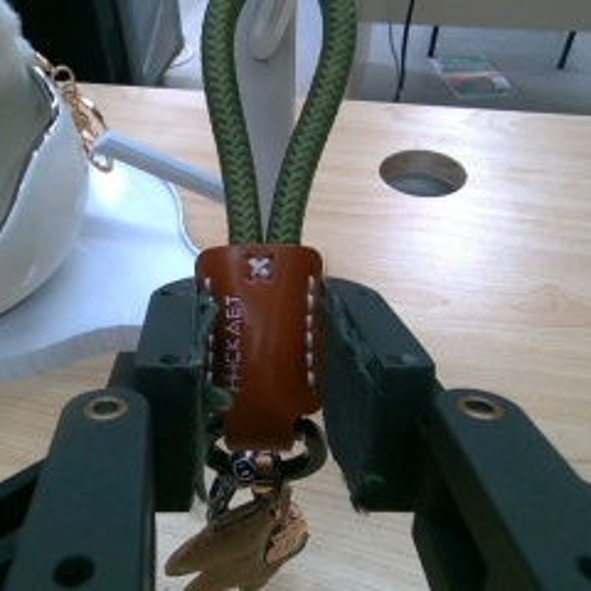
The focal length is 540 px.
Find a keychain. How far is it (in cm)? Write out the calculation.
Pixel: (259, 277)
Opposite edges: (197, 290), (320, 298)
Span in the image = sqrt((320 - 197)^2 + (298 - 290)^2) = 123 px
Actual span: about 2.3 cm
Distance from the camera = focal length * actual span / span in the image = 540 * 2.3 / 123 = 10.1 cm
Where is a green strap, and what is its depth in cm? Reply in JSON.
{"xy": [318, 114], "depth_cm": 10.5}
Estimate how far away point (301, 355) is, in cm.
9.8
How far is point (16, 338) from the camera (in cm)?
23.4
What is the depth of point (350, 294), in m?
0.098
